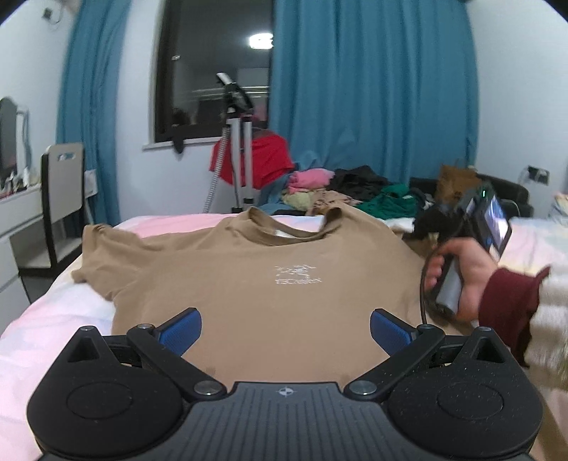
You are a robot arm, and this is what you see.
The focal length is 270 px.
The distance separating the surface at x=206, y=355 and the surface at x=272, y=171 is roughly 4 feet.
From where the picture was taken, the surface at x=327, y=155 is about 5 feet away.
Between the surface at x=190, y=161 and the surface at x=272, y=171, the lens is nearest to the surface at x=272, y=171.
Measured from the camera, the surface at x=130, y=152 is 5 feet away.
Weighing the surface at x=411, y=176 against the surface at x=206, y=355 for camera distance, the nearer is the surface at x=206, y=355.
